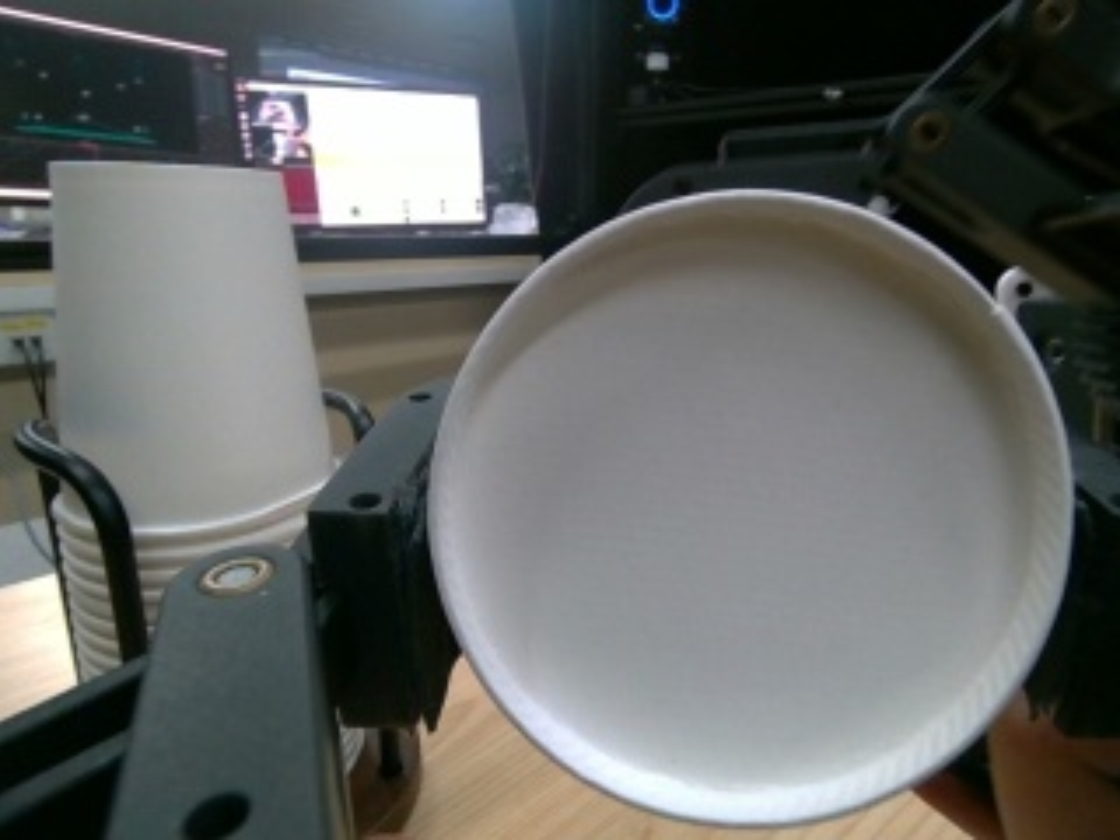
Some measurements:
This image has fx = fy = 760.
wondering how long the white paper cup @ 190,379 is
Report lengths in cm.
8.8
